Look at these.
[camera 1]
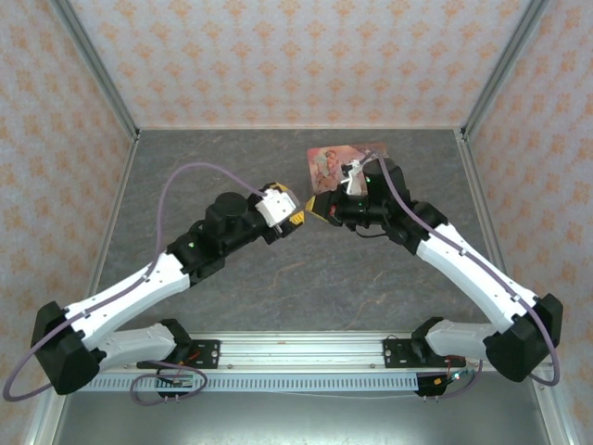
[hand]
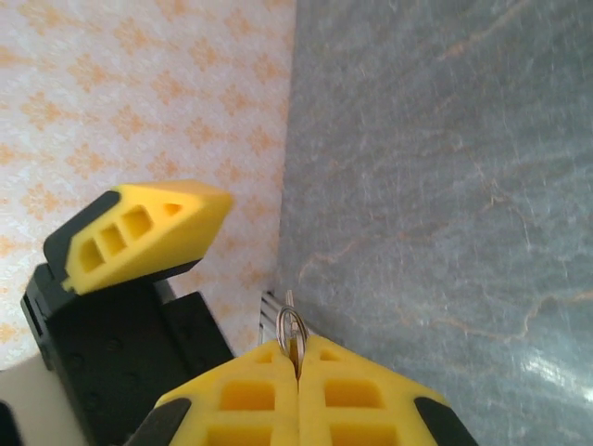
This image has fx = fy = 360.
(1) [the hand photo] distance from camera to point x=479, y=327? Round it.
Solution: 34 cm
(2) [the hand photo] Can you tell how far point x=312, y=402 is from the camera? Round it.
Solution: 6 cm
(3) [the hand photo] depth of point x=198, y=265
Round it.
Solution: 72 cm
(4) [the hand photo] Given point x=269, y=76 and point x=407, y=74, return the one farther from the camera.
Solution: point x=269, y=76
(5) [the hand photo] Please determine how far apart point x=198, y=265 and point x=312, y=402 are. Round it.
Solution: 69 cm
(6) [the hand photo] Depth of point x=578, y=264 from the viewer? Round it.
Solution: 27 cm
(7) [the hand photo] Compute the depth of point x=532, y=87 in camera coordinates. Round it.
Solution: 30 cm
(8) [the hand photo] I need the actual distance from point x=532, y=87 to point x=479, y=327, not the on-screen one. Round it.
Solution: 22 cm
